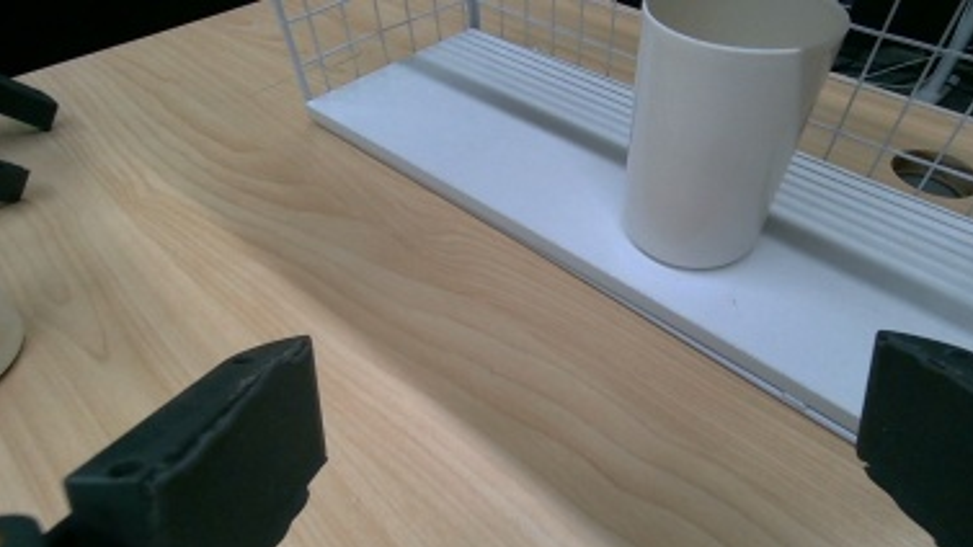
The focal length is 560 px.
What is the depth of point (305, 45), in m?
0.447
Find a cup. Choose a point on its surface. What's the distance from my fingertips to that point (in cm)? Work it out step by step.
Where the fingertips would meet: pixel (585, 341), depth ≈ 11.2 cm
Cup: pixel (734, 55), depth ≈ 18.0 cm
Forward = object depth - fingertip depth = 18.0 - 11.2 = 6.8 cm
Right of the fingertips ≈ 5.3 cm
Down from the fingertips ≈ -8.8 cm
Distance = √(forward² + right² + down²) = √(6.8² + 5.3² + (-8.8)²) = 12.3 cm
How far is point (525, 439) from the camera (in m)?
0.218
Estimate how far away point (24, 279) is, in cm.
27.3
